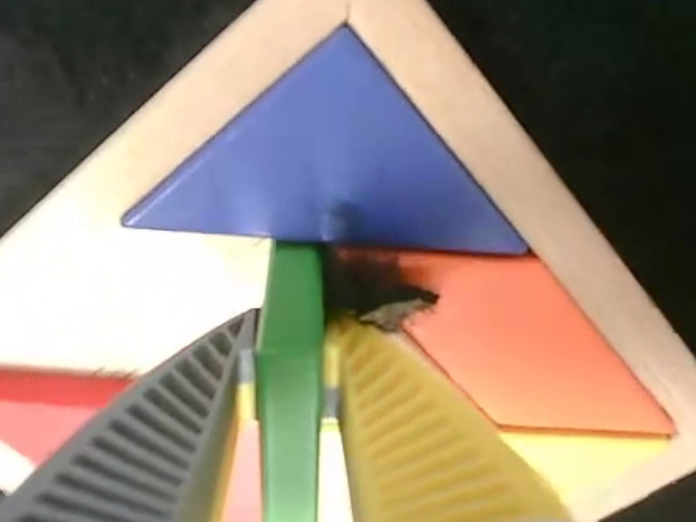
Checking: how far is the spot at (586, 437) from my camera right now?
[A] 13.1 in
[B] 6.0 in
B
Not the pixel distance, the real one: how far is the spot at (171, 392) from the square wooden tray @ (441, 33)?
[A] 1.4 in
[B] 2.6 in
B
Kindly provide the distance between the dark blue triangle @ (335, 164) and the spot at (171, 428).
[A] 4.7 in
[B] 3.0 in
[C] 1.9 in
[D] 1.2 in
C
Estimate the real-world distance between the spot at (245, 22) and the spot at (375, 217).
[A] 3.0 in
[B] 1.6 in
B
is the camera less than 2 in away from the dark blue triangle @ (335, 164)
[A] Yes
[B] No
B
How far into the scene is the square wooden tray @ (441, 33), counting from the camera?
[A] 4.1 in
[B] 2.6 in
A
